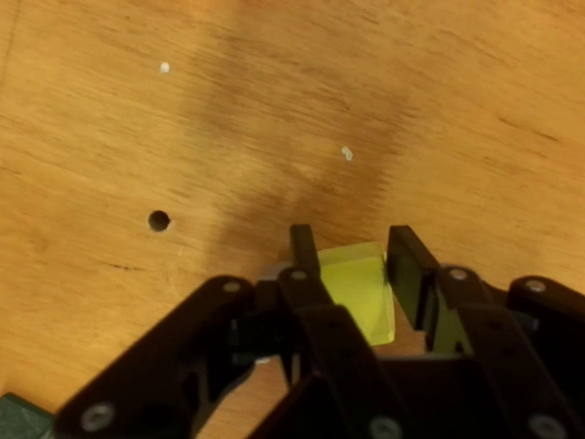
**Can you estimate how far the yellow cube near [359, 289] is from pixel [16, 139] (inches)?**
6.3 inches

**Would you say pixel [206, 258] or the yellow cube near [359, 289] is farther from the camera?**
Pixel [206, 258]

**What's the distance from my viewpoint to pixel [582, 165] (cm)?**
18.8 centimetres

